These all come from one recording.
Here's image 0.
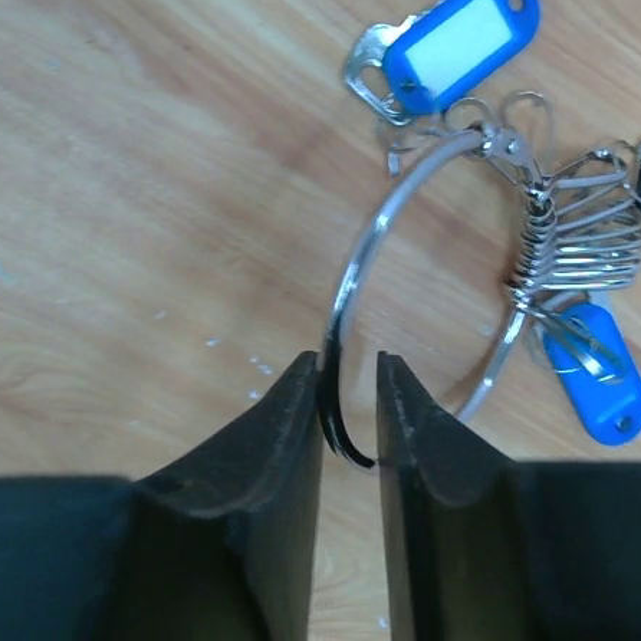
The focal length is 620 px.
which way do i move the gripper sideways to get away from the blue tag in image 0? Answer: left
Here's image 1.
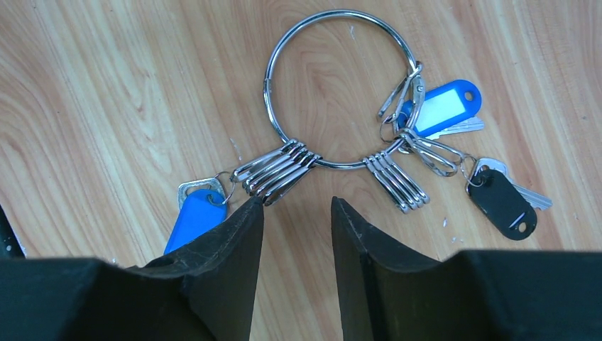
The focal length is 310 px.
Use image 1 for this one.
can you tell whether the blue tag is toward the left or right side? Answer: right
